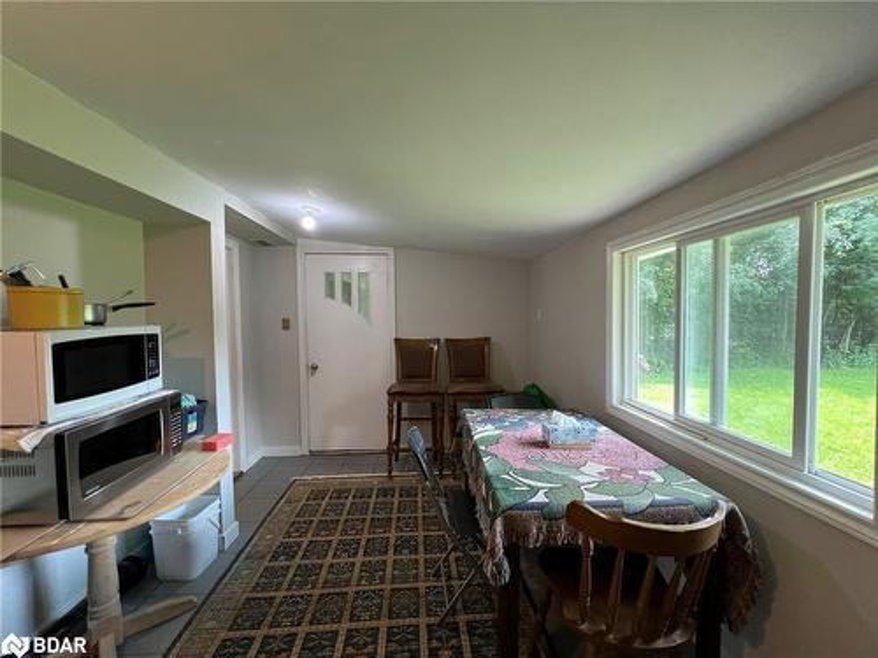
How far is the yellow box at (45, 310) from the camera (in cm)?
144.8
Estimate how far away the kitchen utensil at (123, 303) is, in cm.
179.0
